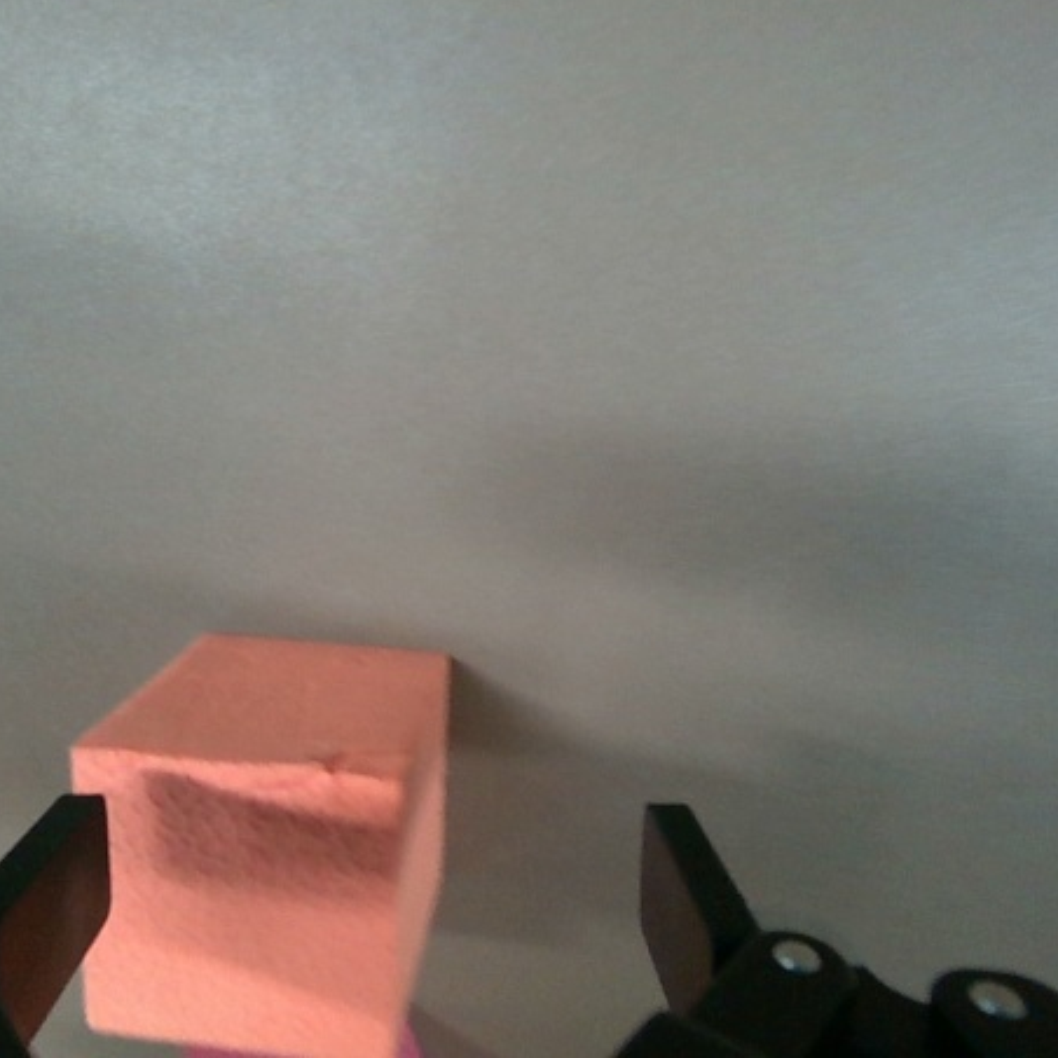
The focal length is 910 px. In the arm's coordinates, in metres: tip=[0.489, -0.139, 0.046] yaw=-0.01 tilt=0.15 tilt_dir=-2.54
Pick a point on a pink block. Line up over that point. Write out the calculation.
Pink block: at (272, 775)
Going straight down, the gripper lands at: (376, 849)
Gap right in the picture: about -0.017 m
Gap up in the picture: about 0.017 m
Picture right, in the arm's axes = (cos(yaw), sin(yaw)) = (cos(-0.01), sin(-0.01)) = (1.000, -0.010)
Picture up, in the arm's axes = (-sin(yaw), cos(yaw)) = (0.010, 1.000)
Move = gap right * picture right + gap up * picture up = -0.017 * (1.000, -0.010) + 0.017 * (0.010, 1.000) = (-0.017, 0.017) m
Goal = tip + move = (0.489, -0.139) + (-0.017, 0.017) = (0.472, -0.122) m
Distance to move = sqrt((-0.017)^2 + 0.017^2) = 0.024 m
Already lined up (within 0.02 m)? 0.024 >= 0.02, so no
